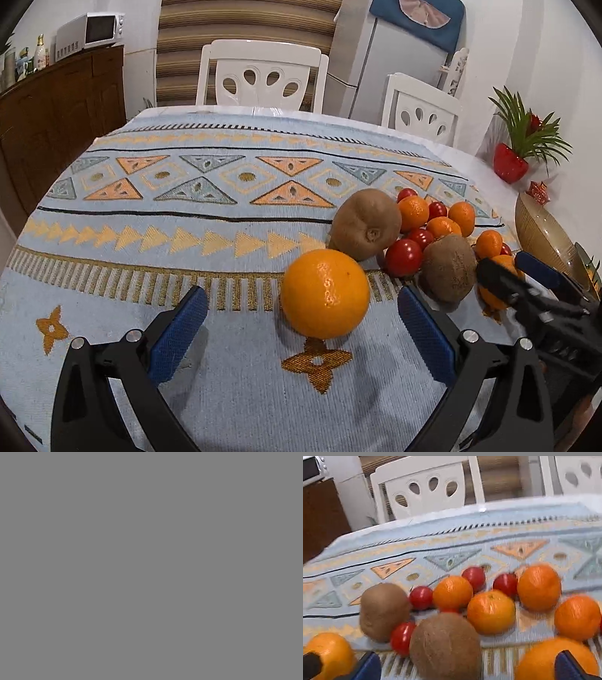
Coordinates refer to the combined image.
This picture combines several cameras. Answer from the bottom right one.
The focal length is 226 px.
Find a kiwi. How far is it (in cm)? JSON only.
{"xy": [446, 651], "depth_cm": 15.0}
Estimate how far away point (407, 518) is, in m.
0.59
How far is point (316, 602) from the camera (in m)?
0.32
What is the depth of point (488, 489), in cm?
165.3
